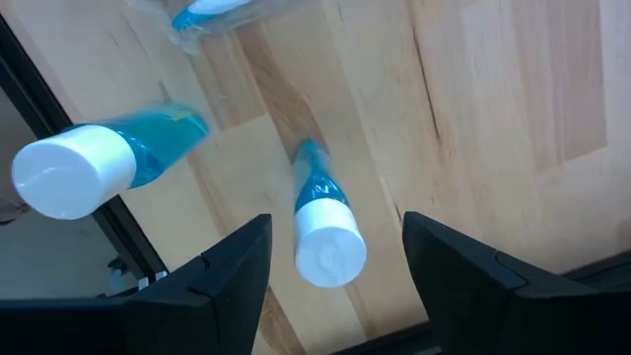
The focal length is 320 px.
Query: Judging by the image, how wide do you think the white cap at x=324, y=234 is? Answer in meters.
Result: Roughly 0.020 meters.
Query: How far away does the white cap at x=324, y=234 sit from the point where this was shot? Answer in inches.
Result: Roughly 3.6 inches.
